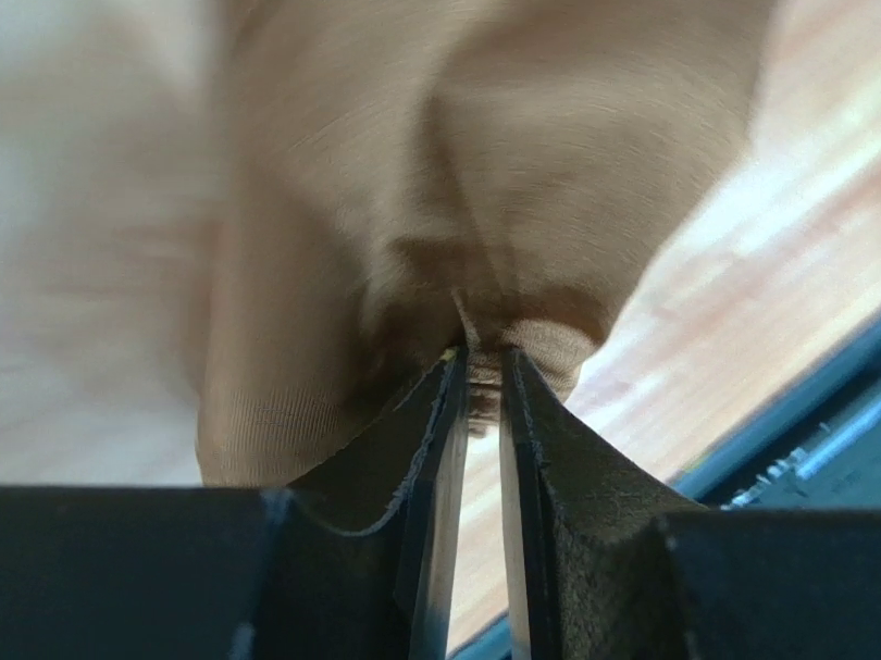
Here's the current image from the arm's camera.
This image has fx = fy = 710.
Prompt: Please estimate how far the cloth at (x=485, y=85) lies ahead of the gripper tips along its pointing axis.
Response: Around 25 mm.

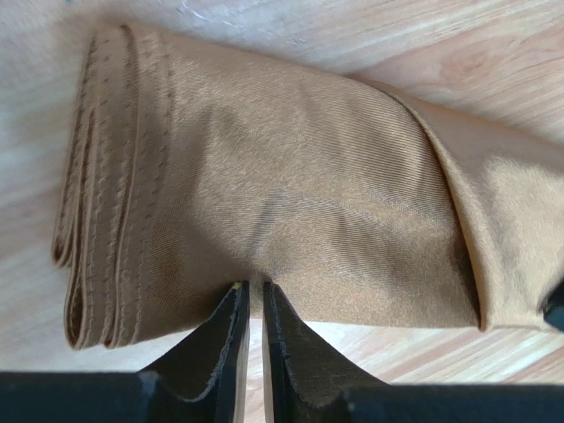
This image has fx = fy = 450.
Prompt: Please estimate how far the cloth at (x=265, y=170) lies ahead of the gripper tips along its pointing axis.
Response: Around 18 mm.

